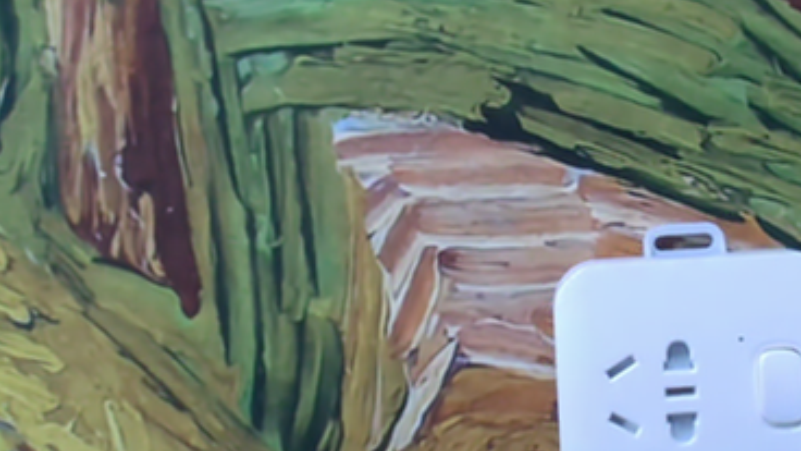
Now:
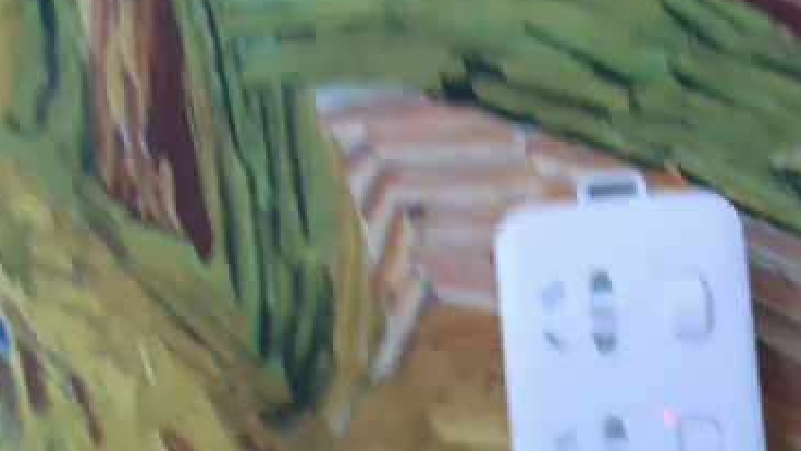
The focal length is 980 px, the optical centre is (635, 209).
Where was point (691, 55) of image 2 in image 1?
[774, 88]
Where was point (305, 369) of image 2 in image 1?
[307, 442]
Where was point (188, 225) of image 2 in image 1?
[171, 270]
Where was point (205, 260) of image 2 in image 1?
[190, 311]
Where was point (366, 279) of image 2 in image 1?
[384, 339]
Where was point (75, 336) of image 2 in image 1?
[26, 398]
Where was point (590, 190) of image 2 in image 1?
[660, 243]
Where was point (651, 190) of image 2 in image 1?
[731, 245]
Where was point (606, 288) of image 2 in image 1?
[684, 361]
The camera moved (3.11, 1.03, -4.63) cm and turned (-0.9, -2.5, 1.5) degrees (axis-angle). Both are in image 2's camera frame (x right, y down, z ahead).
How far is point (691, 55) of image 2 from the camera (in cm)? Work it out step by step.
Match in image 1: (774, 88)
Lens distortion: small
Corrected for the turn = (774, 88) rotated by (0.9, 2.5, -1.5) degrees = (815, 67)
Disparity in x = 815 - 691 = 124 px
Pixels from centre = 815 - 635 = 180 px
Depth = (focal length * move right - pixels from centre * move ahead) / disparity = (980 * 3.11 - 180 * (-4.63)) / 124 = (3047.8 - (-833.4)) / 124 = 3881.2 / 124 = 31.3 cm
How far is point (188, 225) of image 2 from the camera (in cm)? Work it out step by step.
Match in image 1: (171, 270)
Lens distortion: small
Corrected for the turn = (171, 270) rotated by (0.9, 2.5, -1.5) degrees = (224, 265)
Disparity in y = 265 - 225 = 40 px
Pixels from centre = 265 - 209 = 56 px
Depth = (focal length * move down - pixels from centre * move ahead) / disparity = (980 * 1.03 - 56 * (-4.63)) / 40 = (1009.4 - (-259.28)) / 40 = 1268.68 / 40 = 31.7 cm
